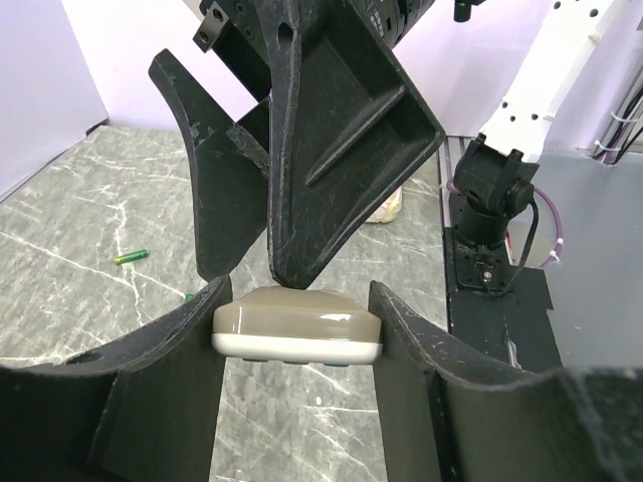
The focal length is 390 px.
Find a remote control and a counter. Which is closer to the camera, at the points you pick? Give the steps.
Remote control: pixel (297, 334), depth ≈ 10.5 cm
Counter: pixel (60, 201), depth ≈ 64.9 cm
Compare the depths: 10.5 < 64.9
Closer to the camera: remote control
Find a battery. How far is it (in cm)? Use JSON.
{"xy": [131, 256], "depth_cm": 54.5}
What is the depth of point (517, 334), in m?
0.447
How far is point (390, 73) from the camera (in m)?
0.135
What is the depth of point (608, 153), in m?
0.695
